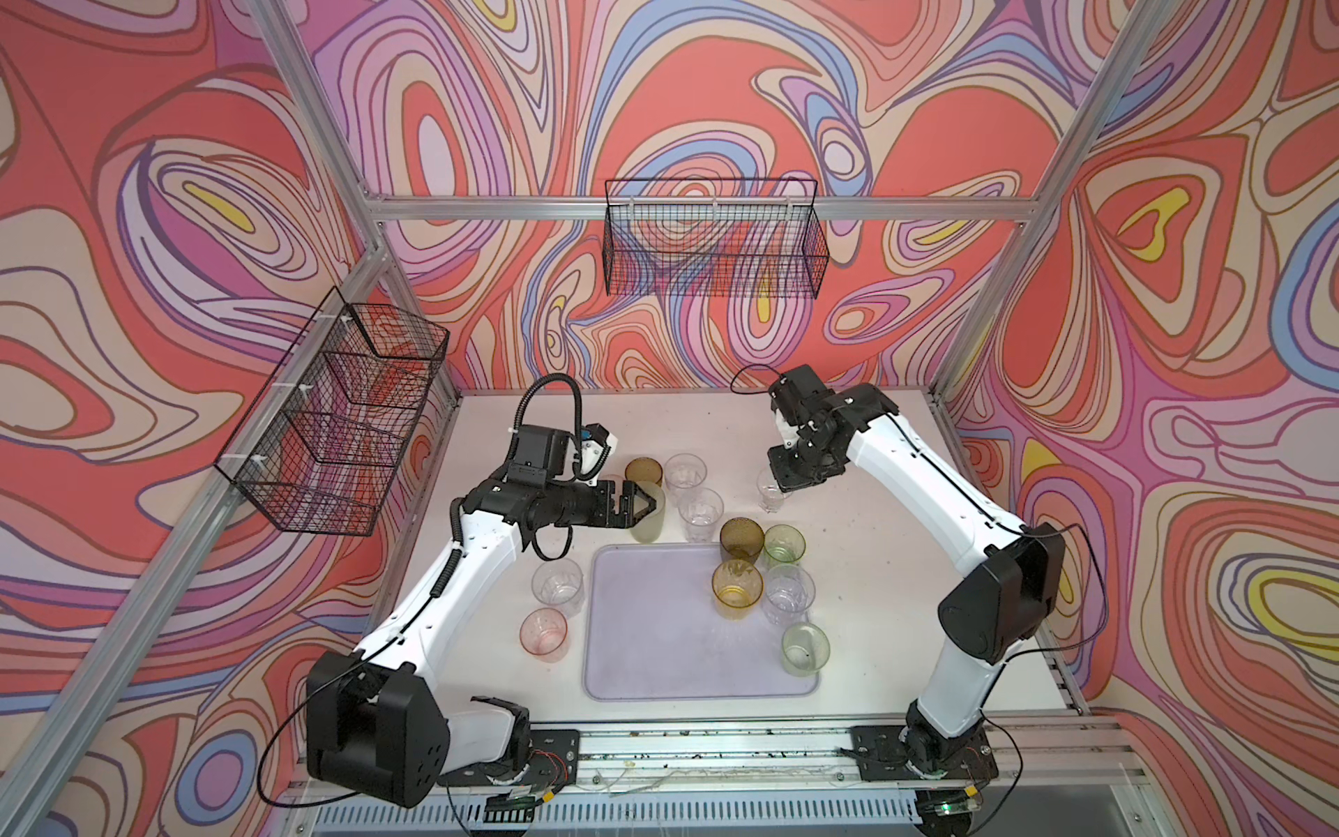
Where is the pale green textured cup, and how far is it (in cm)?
(805, 646), 84.7 cm
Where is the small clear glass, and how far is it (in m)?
(757, 650), 0.856 m
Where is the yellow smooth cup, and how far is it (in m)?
(736, 585), 0.916 m
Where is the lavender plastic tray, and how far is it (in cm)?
(655, 628), 87.0 cm
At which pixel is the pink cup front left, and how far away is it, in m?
(544, 632), 0.860 m
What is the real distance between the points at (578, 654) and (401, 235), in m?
0.82
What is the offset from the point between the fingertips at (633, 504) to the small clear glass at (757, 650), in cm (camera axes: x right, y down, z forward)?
20.4, 25.0, 5.2
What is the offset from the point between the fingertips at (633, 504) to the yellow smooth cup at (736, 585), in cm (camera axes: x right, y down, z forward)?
17.6, 15.9, 11.2
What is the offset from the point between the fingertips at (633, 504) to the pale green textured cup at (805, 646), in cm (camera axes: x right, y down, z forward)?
28.2, 24.0, 4.3
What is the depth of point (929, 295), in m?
1.08
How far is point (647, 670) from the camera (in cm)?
82.9
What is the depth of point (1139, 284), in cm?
72.9
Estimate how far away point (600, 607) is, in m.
0.90
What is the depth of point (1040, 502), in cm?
94.4
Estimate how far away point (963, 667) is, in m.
0.56
